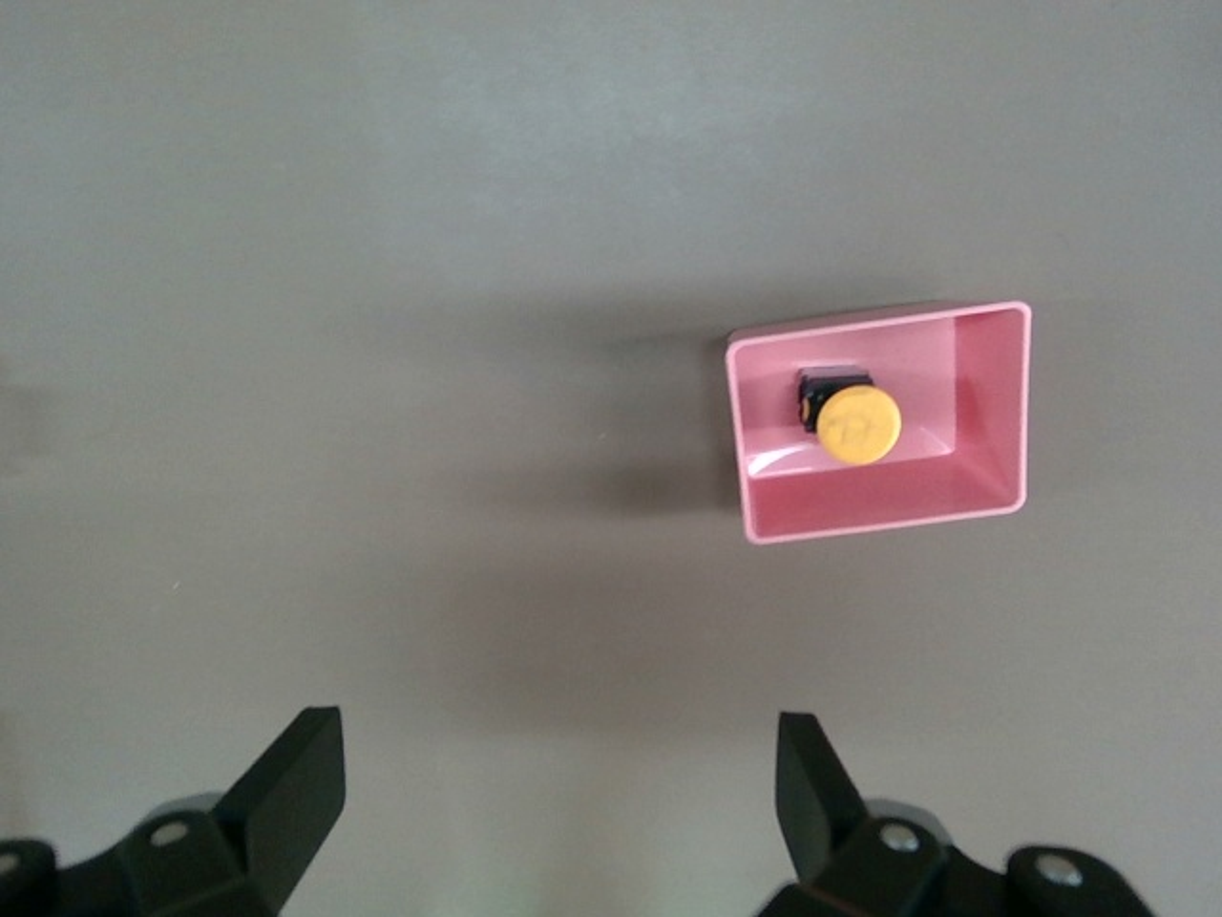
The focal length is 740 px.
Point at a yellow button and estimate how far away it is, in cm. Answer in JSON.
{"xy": [860, 419], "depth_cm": 35.1}
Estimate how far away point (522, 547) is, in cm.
47.1
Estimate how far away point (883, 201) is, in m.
0.397
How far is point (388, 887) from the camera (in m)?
0.570
